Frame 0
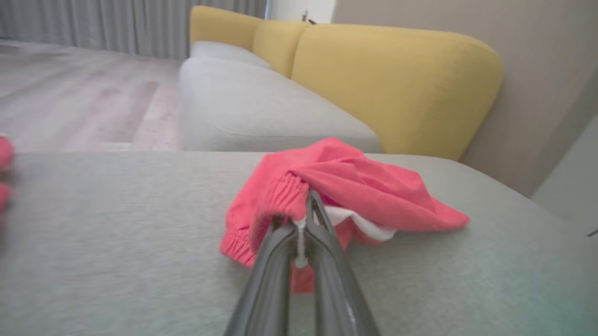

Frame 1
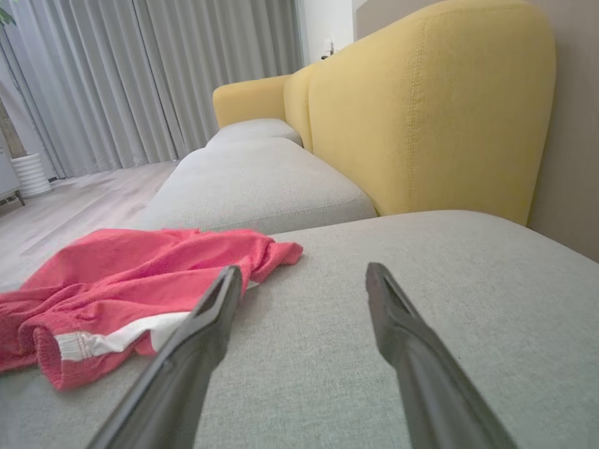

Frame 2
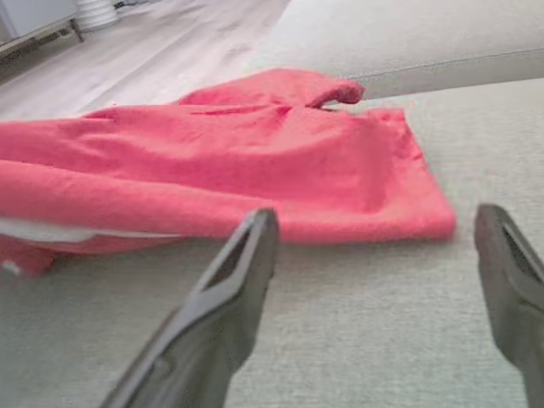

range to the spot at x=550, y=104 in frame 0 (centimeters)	63.0
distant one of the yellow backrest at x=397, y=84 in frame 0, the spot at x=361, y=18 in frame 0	spot at x=361, y=18 in frame 0
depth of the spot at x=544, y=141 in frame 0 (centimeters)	64.6
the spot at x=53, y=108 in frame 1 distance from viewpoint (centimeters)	324.7
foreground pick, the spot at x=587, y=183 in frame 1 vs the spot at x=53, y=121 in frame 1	spot at x=587, y=183 in frame 1
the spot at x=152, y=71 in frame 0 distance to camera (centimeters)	216.7
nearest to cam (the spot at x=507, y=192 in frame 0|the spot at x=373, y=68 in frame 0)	spot at x=507, y=192 in frame 0
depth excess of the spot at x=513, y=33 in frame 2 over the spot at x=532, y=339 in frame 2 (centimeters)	50.1
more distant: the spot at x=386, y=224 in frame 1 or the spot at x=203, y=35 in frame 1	spot at x=203, y=35 in frame 1
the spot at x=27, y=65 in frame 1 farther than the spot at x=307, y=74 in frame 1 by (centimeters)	148.8
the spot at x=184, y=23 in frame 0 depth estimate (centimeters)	278.8
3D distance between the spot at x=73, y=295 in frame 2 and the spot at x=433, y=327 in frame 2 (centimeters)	18.8
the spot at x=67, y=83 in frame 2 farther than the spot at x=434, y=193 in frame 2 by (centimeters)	207.6
